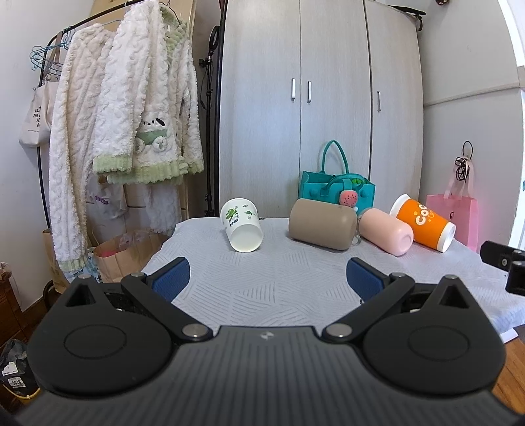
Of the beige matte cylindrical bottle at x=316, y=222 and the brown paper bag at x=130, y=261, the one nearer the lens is the beige matte cylindrical bottle.
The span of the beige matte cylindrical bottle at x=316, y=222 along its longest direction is 11.4 cm.
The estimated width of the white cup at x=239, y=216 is 5.4 cm.
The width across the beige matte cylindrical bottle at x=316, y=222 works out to 7.2 cm.
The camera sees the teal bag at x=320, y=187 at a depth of 86.9 cm.
